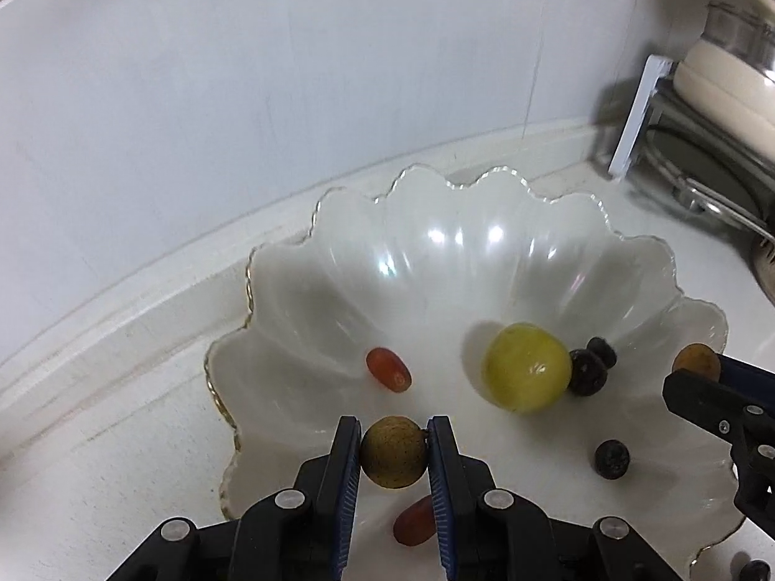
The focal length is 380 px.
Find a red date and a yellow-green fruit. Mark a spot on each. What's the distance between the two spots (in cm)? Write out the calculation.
Red date: pixel (385, 363), depth ≈ 20.9 cm
Yellow-green fruit: pixel (527, 366), depth ≈ 17.7 cm
Difference across the image ≈ 6.9 cm
Depth difference = 20.9 - 17.7 = 3.2 cm
Distance = √(difference across the image² + depth difference²) = √(6.9² + 3.2²) = 7.6 cm
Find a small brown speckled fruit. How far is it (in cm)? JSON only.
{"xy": [392, 450], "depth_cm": 10.8}
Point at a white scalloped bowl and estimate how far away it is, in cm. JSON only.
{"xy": [420, 270], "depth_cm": 24.6}
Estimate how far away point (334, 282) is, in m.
0.217
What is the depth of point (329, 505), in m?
0.075
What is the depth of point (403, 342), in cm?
23.2
